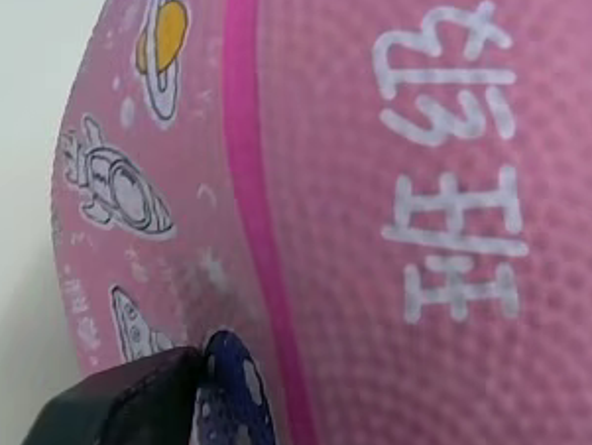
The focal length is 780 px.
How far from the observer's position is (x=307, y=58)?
7.3cm

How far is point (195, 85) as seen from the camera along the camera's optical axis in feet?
0.28

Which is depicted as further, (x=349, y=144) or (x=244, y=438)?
(x=244, y=438)

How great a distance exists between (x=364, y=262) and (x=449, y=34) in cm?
2.1

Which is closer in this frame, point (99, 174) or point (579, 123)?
point (579, 123)

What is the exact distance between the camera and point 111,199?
119mm

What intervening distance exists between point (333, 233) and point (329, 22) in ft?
0.06

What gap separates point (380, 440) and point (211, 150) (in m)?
0.03

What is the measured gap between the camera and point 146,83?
100mm

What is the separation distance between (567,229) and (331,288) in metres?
0.02

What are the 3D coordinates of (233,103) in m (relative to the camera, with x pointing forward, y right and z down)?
(0.078, -0.006, -0.011)

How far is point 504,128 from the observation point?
6.5cm

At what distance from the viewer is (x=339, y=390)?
7.1 cm

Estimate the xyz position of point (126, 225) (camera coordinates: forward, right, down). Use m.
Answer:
(0.115, -0.024, 0.001)

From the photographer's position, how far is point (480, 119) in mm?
66

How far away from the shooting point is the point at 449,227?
0.215ft

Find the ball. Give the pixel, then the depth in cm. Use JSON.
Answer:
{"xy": [518, 217], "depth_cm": 6.4}
